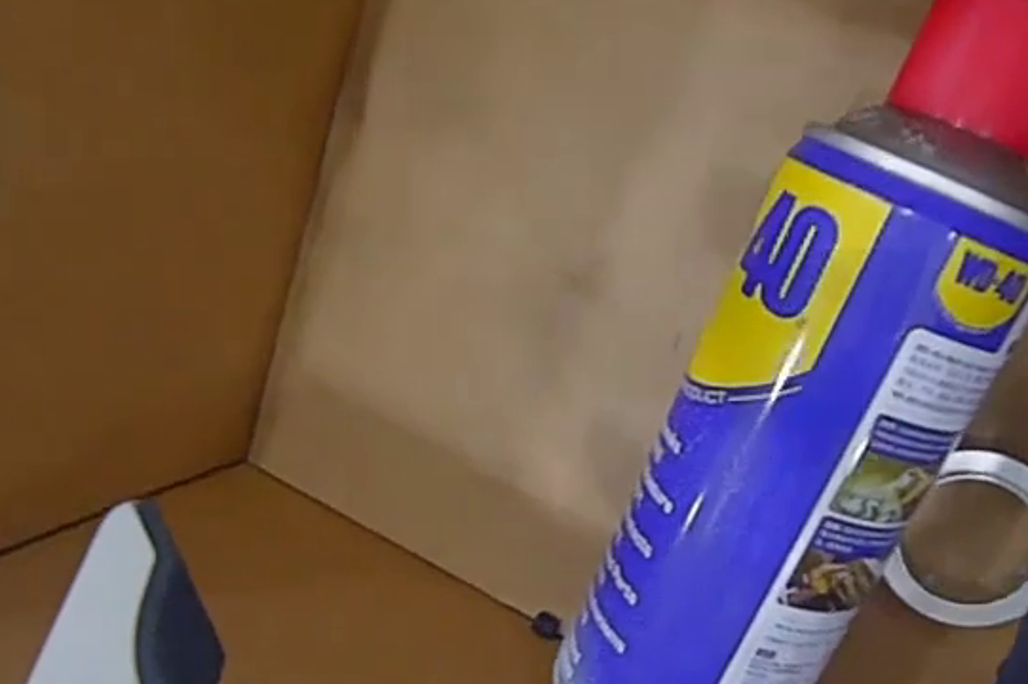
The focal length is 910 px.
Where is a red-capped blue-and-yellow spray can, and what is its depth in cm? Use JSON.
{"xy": [774, 441], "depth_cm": 19.2}
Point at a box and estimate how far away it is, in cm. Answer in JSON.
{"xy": [88, 61], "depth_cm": 19.1}
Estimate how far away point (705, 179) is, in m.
0.246
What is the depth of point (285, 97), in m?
0.250
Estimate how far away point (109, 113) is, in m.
0.202
